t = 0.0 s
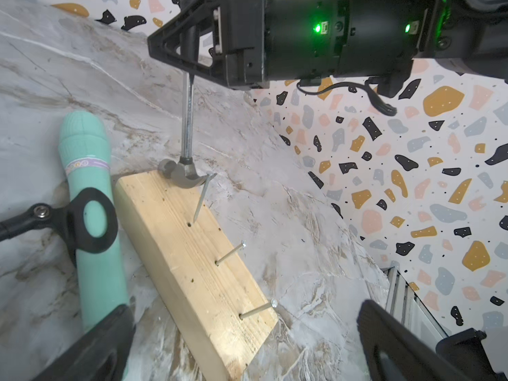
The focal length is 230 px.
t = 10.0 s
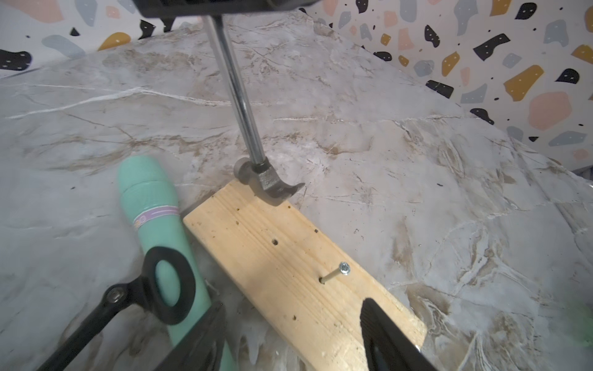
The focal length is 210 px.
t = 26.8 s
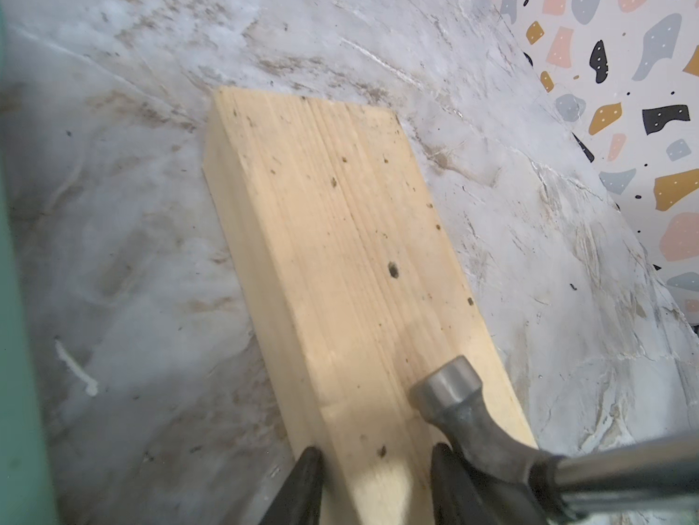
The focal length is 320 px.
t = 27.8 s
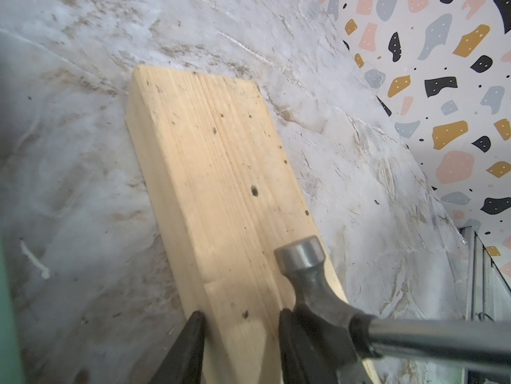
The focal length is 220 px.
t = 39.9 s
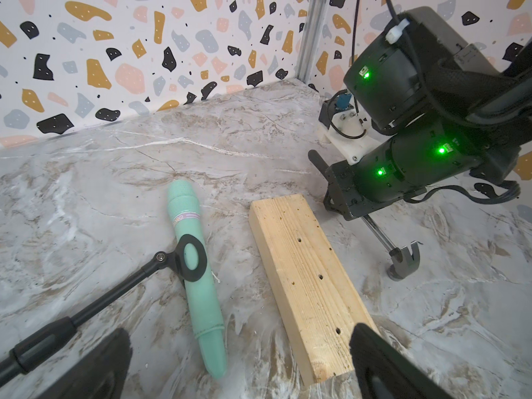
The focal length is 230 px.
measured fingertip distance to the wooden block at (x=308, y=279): 0.172 metres
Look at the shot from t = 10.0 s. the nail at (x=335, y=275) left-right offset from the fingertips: 0.032 metres right
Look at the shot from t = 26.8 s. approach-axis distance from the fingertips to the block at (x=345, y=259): 0.035 metres
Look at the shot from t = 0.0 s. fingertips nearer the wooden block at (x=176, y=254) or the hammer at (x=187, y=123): the wooden block
